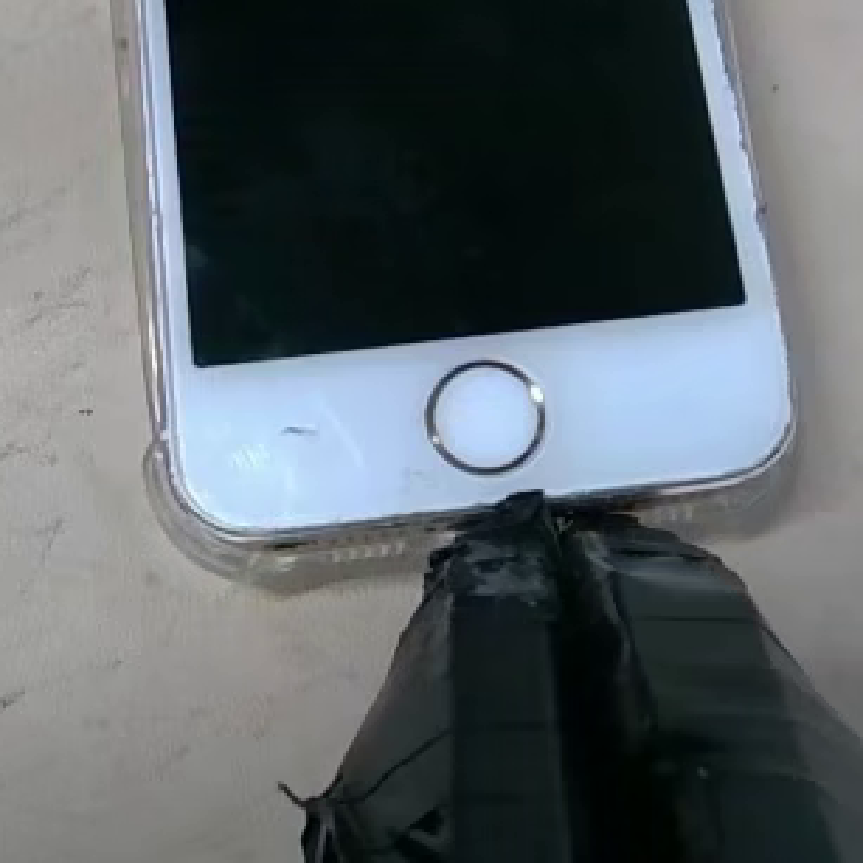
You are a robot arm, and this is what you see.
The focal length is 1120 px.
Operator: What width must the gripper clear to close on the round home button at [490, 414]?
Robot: 0.4 inches
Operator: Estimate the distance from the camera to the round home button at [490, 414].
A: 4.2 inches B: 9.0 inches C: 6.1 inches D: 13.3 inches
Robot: A
